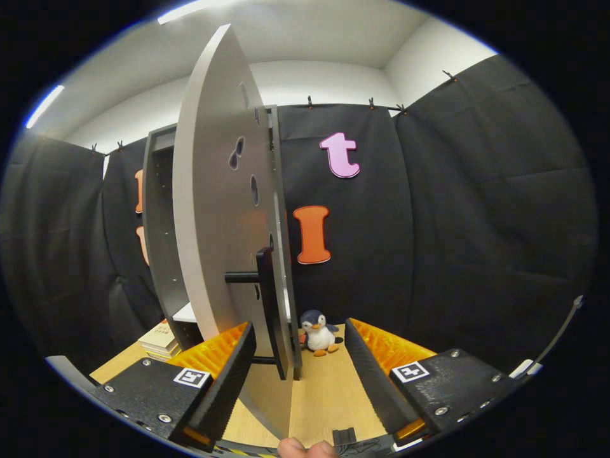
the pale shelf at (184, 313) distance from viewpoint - 48.5 centimetres
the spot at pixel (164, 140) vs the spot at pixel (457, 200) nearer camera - The spot at pixel (164, 140)
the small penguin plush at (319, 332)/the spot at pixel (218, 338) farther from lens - The small penguin plush at (319, 332)
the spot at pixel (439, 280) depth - 83.1 centimetres
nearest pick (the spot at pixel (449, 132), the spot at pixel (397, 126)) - The spot at pixel (449, 132)
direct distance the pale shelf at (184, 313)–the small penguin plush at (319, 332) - 47.9 centimetres
